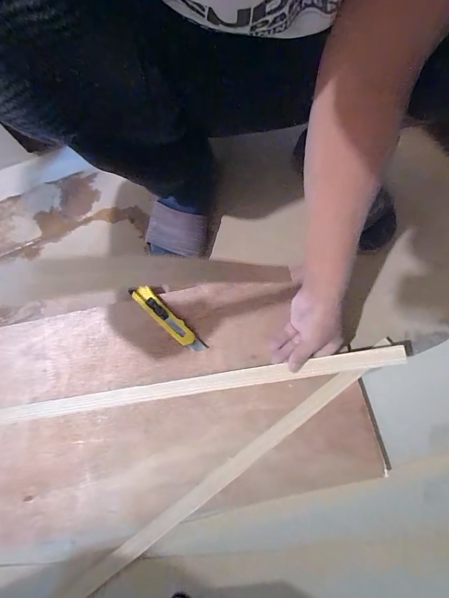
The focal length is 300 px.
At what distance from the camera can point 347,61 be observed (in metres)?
0.241

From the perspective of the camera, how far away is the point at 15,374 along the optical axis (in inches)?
19.08

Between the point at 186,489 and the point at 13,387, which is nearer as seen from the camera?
the point at 186,489

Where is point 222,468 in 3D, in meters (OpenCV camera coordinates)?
(-0.002, 0.245, 0.429)

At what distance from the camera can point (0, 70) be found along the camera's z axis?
0.581ft

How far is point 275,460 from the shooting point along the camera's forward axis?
434mm

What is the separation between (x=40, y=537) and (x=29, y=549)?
2.5cm

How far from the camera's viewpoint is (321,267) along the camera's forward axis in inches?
14.19

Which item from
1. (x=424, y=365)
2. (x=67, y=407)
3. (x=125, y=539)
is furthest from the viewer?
(x=424, y=365)

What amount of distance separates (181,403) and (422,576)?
1.327 ft

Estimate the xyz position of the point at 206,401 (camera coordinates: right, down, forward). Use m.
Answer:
(-0.027, 0.158, 0.457)

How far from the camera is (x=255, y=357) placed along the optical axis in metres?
0.464

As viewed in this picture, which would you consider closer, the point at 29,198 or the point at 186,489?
the point at 186,489

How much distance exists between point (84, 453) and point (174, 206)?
41.0cm

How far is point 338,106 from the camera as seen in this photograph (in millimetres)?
264

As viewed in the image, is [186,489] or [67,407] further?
[67,407]

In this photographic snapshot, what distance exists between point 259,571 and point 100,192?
0.683 metres

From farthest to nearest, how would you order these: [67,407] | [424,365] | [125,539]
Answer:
[424,365], [67,407], [125,539]

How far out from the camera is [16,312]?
1.655ft

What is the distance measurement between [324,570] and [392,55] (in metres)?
0.596

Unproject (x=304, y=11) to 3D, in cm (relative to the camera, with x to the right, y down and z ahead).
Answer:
(6.2, -22.2, 22.9)

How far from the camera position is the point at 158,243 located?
51.9 cm

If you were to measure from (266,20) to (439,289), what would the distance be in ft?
1.571
